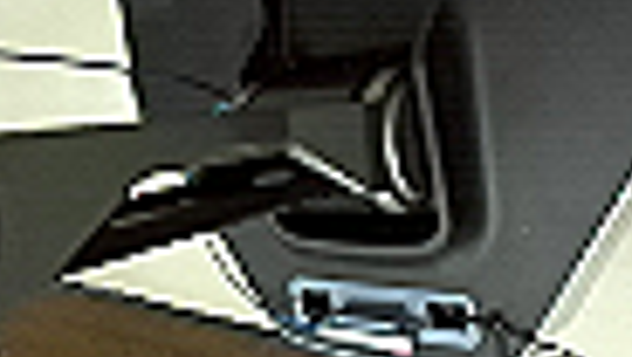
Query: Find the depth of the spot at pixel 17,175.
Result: Approximately 28.1 centimetres
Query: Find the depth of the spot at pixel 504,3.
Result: Approximately 47.1 centimetres
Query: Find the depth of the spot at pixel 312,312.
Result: Approximately 68.8 centimetres
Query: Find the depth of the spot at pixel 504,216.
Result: Approximately 51.1 centimetres
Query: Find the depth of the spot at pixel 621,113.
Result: Approximately 43.7 centimetres
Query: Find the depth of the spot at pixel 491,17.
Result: Approximately 48.0 centimetres
